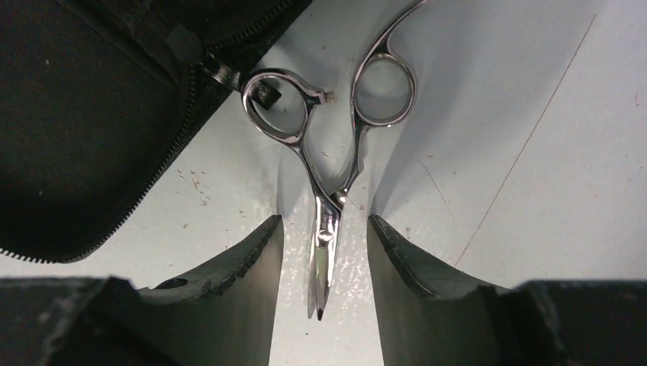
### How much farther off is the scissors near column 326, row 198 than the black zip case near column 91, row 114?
The distance from the camera to the scissors near column 326, row 198 minus the distance to the black zip case near column 91, row 114 comes out to 1.4 inches.

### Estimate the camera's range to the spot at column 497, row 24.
The spot at column 497, row 24 sits 3.9 inches from the camera.

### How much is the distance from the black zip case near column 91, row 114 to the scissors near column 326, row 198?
A string stretched from the black zip case near column 91, row 114 to the scissors near column 326, row 198 would measure 3.5 inches.

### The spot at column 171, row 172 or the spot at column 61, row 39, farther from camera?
Seen from the camera, of the spot at column 171, row 172 and the spot at column 61, row 39 the further one is the spot at column 171, row 172.

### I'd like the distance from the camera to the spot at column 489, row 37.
From where the picture was taken, the spot at column 489, row 37 is about 4.0 inches away.

